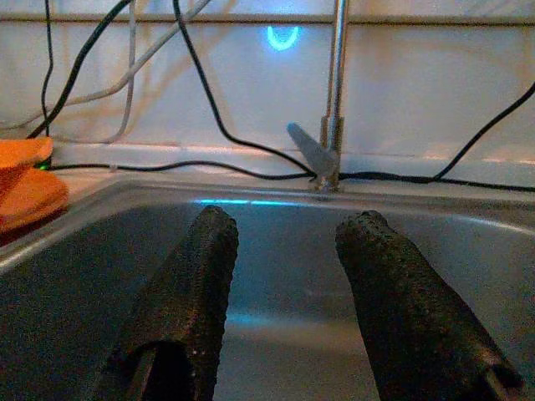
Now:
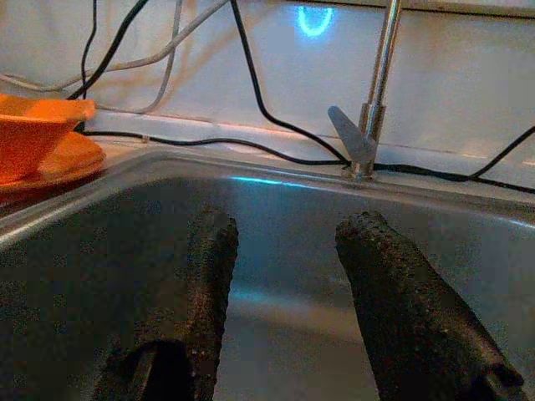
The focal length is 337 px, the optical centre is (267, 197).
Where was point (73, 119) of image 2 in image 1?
[25, 161]
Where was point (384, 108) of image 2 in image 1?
[342, 119]
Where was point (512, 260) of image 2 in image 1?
[477, 257]
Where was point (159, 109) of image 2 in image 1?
[125, 138]
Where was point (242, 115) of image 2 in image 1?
[207, 137]
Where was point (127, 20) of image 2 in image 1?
[82, 54]
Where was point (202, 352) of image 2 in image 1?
on the gripper
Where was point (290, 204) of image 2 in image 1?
[259, 222]
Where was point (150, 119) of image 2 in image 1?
[117, 147]
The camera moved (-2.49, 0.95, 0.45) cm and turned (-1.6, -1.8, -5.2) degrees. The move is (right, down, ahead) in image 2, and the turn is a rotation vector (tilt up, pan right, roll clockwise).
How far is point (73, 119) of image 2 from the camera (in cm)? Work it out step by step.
In image 1: (25, 161)
Lens distortion: small
Without the rotation = (25, 161) rotated by (1.6, 1.8, 5.2) degrees = (44, 131)
Disparity in x = 44 − 73 = -29 px
Pixels from centre = 44 − 267 = -223 px
Depth = (focal length × move right − pixels from centre × move ahead) / disparity = (337 × (-2.49) − (-223) × 0.45) / (-29) = (-839.13 − (-100.35)) / (-29) = -738.78 / (-29) = 25.5 cm
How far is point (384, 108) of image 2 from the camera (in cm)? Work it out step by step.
In image 1: (342, 119)
Lens distortion: small
Without the rotation = (342, 119) rotated by (1.6, 1.8, 5.2) degrees = (361, 116)
Disparity in x = 361 − 384 = -23 px
Pixels from centre = 361 − 267 = 94 px
Depth = (focal length × move right − pixels from centre × move ahead) / disparity = (337 × (-2.49) − 94 × 0.45) / (-23) = (-839.13 − 42.3) / (-23) = -881.43 / (-23) = 38.3 cm
